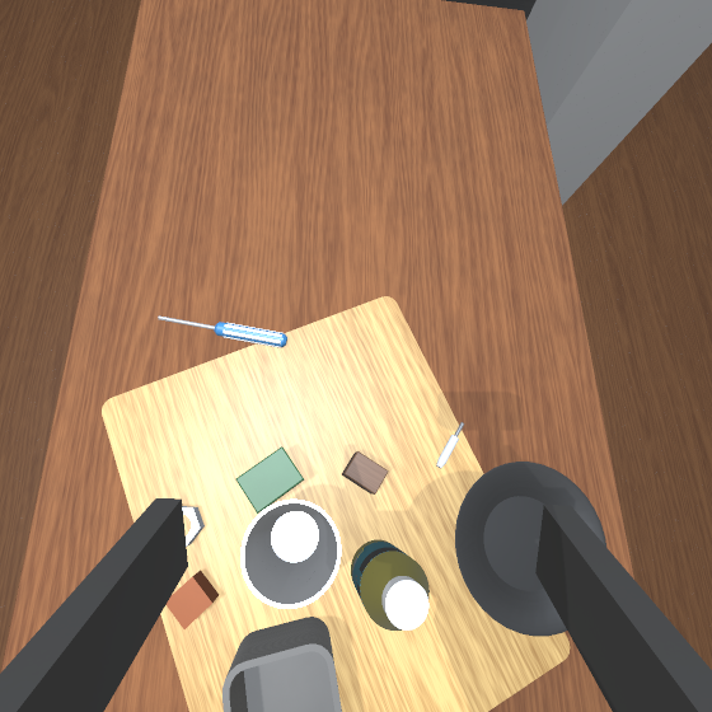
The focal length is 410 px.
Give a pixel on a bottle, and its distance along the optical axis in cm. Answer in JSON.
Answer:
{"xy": [390, 586], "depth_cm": 27.7}

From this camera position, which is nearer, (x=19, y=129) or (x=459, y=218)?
(x=459, y=218)

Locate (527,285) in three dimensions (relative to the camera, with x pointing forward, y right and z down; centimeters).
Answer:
(50.1, 21.1, -8.7)

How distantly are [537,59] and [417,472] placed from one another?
114.1 cm

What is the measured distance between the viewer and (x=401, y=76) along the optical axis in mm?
582

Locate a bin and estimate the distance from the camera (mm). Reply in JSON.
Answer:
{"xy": [284, 677], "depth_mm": 350}

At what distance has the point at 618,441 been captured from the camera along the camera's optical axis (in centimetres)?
124.6

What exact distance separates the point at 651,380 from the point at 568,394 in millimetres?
1120

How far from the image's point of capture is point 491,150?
1.836ft

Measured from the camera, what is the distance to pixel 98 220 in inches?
18.16

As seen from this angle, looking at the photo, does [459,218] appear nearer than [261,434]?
No

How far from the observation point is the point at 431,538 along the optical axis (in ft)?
1.31

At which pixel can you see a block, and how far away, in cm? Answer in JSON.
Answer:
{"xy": [270, 479], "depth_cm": 34.8}

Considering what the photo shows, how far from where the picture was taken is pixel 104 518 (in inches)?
14.71

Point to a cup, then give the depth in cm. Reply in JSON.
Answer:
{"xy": [290, 553], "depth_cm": 37.8}

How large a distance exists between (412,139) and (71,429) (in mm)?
529

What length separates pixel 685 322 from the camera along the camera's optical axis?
4.613 feet

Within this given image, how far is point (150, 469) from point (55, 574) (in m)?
0.11

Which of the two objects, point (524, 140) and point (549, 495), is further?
point (524, 140)

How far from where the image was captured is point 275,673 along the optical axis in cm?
35.0

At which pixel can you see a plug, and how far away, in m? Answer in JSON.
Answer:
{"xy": [449, 448], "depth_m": 0.420}

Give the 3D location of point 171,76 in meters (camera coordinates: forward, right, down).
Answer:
(0.534, -0.243, -0.366)

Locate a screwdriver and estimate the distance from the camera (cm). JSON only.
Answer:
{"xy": [239, 332], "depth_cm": 42.5}
